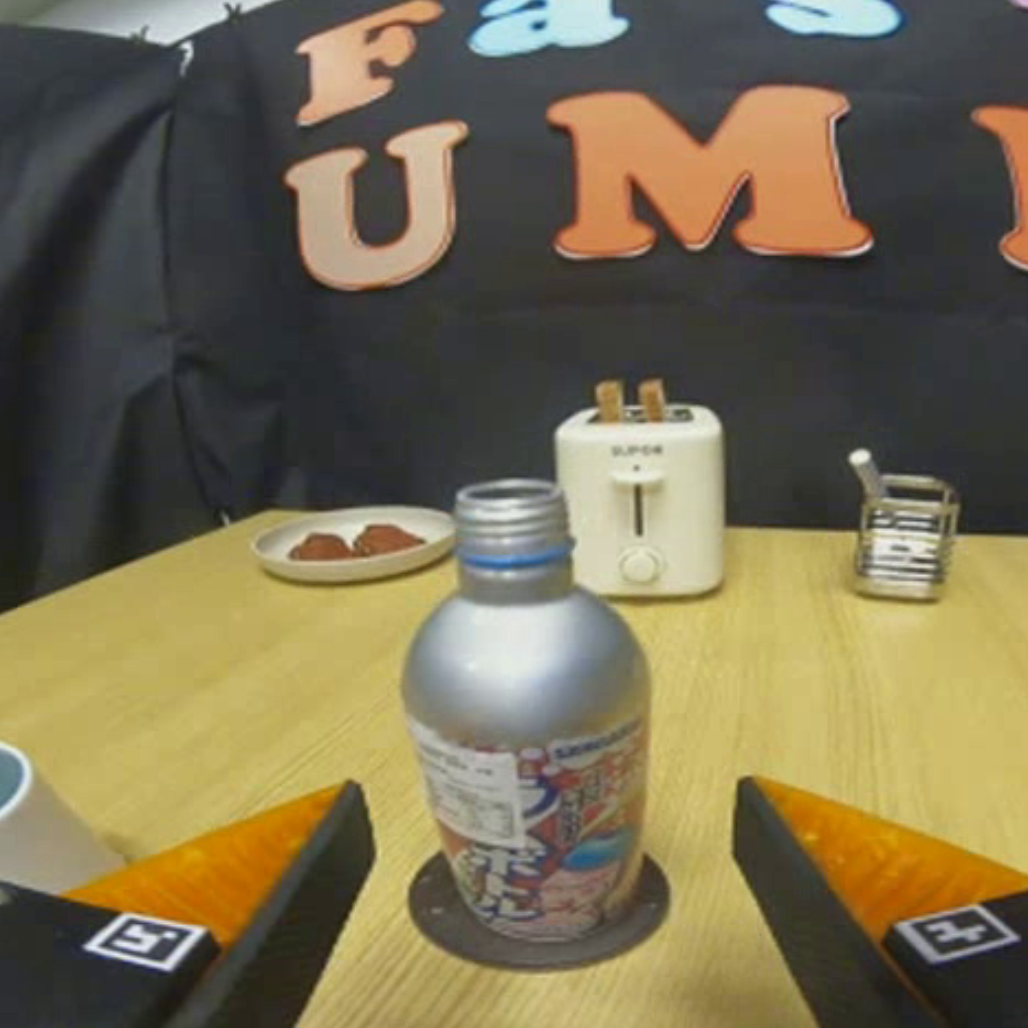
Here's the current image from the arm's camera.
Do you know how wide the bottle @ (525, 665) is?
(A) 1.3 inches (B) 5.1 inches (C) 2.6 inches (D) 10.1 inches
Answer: (C)
